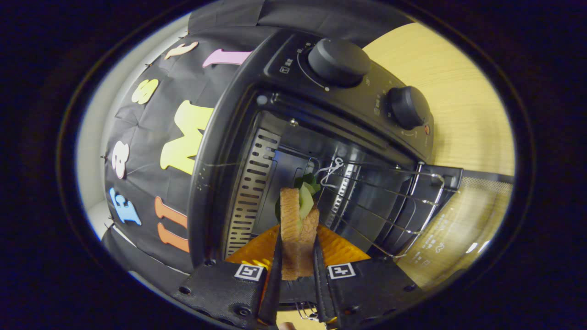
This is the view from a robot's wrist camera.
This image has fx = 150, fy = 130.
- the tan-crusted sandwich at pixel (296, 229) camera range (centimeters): 11.2
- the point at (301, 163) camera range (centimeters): 28.3
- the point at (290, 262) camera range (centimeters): 9.9
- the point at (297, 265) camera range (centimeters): 9.8
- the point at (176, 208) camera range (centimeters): 49.9
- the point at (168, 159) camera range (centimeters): 49.9
